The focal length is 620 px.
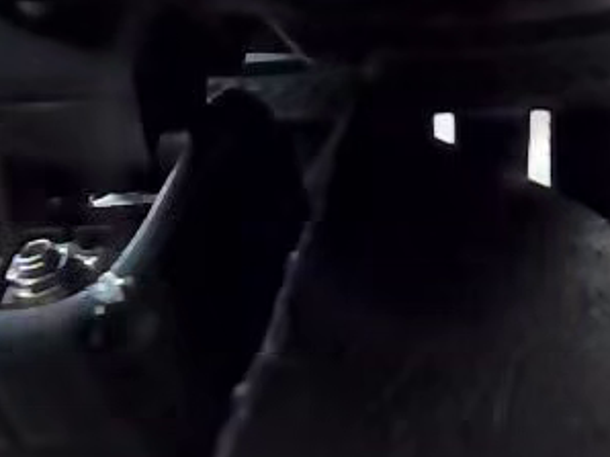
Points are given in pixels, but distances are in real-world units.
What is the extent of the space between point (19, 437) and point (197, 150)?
0.031m

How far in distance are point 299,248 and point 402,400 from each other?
0.021 meters

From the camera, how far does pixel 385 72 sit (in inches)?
2.74

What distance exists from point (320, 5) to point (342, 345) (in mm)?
33

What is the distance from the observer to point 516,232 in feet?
0.229

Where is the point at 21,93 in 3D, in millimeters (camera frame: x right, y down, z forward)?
(-28, -14, 66)

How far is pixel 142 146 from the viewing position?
0.068 meters

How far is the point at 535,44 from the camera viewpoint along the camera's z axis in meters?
0.061

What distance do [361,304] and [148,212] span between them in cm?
2.4

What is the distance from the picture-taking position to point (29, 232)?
68 mm

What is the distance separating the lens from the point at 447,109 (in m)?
0.082

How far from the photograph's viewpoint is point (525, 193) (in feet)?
0.245

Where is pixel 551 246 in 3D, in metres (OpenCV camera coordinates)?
(0.028, 0.002, 0.069)

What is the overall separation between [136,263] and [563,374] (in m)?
0.042

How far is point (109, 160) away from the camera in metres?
0.069

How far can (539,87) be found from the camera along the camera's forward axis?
0.240ft

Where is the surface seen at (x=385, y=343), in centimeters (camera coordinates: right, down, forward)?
(0.8, 1.1, 6.2)
